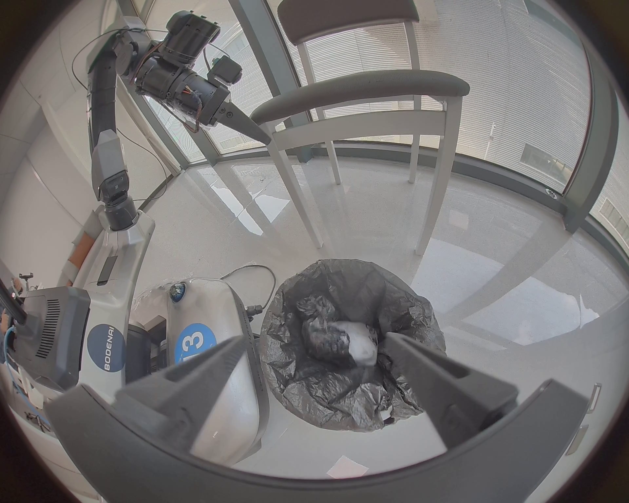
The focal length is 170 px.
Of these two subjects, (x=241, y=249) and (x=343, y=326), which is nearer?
(x=343, y=326)

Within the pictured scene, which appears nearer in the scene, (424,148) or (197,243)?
(424,148)

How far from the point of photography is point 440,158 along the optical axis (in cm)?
23.4

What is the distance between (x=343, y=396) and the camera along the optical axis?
6.54 inches

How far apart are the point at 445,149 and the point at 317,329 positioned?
0.374 m

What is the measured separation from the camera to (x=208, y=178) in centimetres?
147.9

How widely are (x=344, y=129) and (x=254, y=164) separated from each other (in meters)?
1.237

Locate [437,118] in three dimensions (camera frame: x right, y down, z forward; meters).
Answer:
(0.189, -0.203, 0.176)

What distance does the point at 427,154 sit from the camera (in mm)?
617

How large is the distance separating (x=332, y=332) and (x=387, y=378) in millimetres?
115

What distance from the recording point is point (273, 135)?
29.5 centimetres

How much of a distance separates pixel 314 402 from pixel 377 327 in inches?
5.89

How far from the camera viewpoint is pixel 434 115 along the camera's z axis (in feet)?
0.572

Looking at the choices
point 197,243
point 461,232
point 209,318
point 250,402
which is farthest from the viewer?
point 197,243

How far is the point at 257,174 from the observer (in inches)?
43.86

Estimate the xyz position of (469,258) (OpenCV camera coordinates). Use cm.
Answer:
(46.8, 2.0, 39.4)

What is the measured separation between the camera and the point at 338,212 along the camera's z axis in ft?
2.162

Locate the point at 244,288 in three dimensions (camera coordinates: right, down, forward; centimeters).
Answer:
(-25.2, 13.3, 59.0)

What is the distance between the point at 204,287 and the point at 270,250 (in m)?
0.355

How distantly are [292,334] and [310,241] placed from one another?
15.76 inches

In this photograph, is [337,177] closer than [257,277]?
No

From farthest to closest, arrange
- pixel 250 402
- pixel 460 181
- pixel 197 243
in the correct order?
1. pixel 197 243
2. pixel 460 181
3. pixel 250 402

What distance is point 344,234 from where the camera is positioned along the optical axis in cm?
58.7
